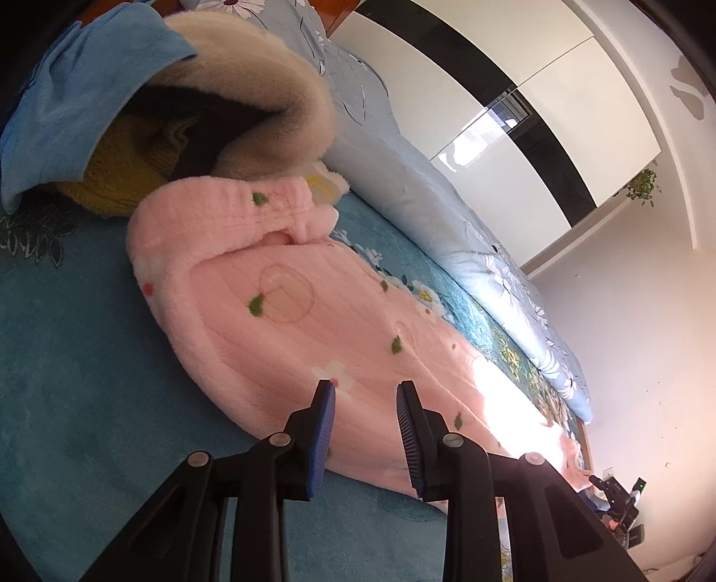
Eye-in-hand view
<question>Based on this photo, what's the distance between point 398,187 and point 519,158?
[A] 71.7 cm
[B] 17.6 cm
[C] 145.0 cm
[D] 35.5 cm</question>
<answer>C</answer>
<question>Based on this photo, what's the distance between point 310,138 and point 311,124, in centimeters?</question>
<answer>1.2 cm</answer>
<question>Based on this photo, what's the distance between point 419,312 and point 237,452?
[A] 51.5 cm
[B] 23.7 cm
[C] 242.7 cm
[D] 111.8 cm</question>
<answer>B</answer>
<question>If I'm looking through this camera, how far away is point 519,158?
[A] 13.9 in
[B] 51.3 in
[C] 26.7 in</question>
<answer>B</answer>
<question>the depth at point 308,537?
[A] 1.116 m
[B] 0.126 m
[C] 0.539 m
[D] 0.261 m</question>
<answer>B</answer>
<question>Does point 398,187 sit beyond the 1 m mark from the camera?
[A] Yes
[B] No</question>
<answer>B</answer>
